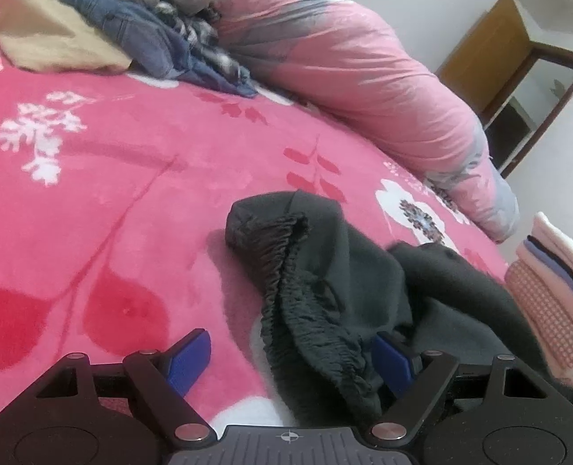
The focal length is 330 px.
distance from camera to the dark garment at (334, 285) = 16.6 cm
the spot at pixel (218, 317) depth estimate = 17.2 cm
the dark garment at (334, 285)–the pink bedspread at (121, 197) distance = 14.3 cm
